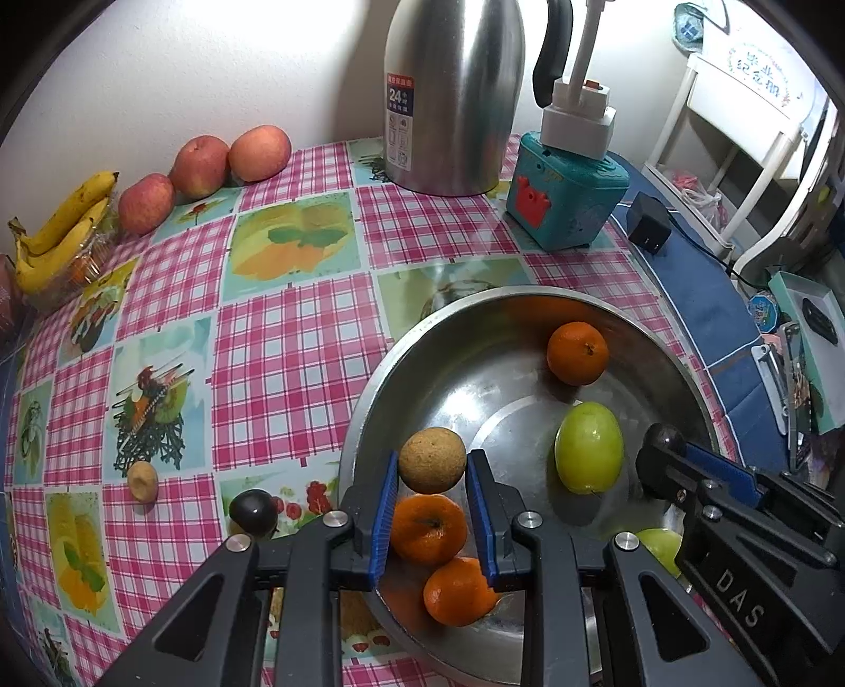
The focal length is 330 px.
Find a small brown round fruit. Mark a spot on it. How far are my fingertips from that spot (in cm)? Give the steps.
Where the fingertips would meet: pixel (427, 456), depth: about 13.1 cm
Small brown round fruit: pixel (432, 460), depth: about 11.1 cm
Ahead = object depth - fingertip depth = 11.1 - 13.1 = -2.0 cm
Right of the fingertips: about 0.2 cm
Down from the fingertips: about -0.4 cm
Straight-line distance = sqrt(ahead^2 + right^2 + down^2) = sqrt((-2.0)^2 + 0.2^2 + (-0.4)^2) = 2.0 cm
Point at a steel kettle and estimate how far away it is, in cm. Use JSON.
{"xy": [454, 95], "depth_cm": 19.0}
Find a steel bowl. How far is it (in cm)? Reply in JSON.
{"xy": [423, 339], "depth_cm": 16.9}
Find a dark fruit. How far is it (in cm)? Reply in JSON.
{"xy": [254, 511], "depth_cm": 13.6}
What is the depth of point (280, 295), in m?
0.21
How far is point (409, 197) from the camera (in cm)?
27.2
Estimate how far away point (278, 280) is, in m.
0.22
